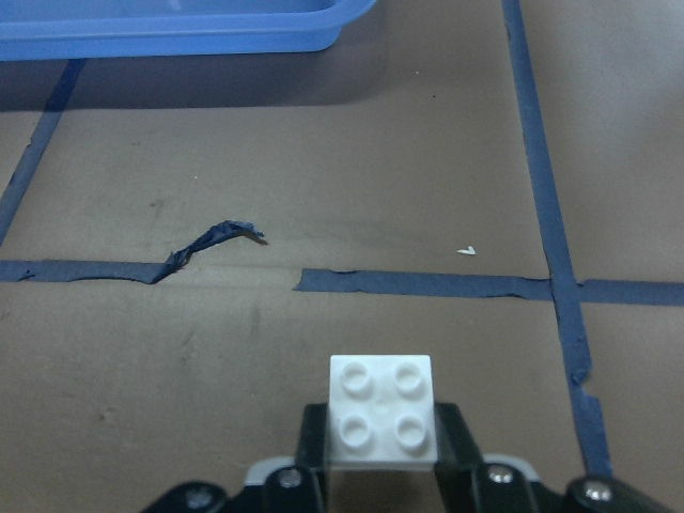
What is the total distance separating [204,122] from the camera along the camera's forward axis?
245 mm

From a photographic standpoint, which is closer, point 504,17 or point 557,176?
point 557,176

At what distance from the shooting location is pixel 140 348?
0.616 feet

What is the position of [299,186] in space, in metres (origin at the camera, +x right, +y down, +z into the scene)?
(-0.020, -0.032, 0.224)

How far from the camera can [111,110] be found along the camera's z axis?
0.824ft

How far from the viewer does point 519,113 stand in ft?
0.797

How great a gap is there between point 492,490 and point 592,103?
0.208 m

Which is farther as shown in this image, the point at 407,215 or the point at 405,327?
the point at 407,215

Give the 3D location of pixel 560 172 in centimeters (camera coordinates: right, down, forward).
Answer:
(9.8, -3.8, 22.4)

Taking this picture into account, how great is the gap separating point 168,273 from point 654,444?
18.9 cm

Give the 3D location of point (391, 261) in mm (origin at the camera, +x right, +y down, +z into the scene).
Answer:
(19, 2, 204)

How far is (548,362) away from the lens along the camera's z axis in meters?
0.181

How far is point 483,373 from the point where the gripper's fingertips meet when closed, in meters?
0.046

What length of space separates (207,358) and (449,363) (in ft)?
0.293

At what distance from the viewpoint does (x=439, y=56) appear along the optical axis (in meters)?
0.265

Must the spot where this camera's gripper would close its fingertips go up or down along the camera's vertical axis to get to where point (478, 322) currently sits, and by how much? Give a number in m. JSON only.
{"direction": "up", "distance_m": 0.033}

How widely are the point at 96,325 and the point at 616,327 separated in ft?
0.652

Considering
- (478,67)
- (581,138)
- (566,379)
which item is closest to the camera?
(566,379)

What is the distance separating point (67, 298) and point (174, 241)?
4.7cm

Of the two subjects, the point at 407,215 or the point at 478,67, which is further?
the point at 478,67

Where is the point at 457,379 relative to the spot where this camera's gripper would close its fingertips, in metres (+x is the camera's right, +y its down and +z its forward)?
(0.029, -0.013, 0.018)

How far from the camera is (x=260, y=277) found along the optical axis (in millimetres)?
202

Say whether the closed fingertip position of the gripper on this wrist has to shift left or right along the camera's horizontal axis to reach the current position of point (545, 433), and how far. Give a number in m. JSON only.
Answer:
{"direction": "right", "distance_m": 0.057}

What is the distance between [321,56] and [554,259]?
160mm

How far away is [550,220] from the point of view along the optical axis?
0.212m

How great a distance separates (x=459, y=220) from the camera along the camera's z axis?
0.213m

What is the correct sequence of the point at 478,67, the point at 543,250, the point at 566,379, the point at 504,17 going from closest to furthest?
the point at 566,379 < the point at 543,250 < the point at 478,67 < the point at 504,17
